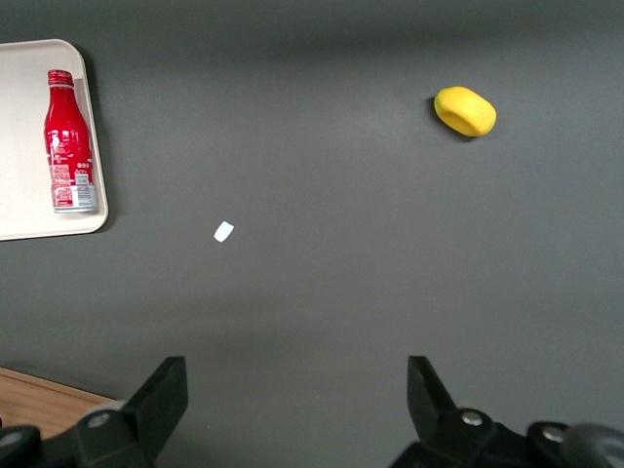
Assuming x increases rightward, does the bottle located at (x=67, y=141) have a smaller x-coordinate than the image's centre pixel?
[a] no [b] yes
b
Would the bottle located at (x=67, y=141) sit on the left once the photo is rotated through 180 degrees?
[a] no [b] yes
a
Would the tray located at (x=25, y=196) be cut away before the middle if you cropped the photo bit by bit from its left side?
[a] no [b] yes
b
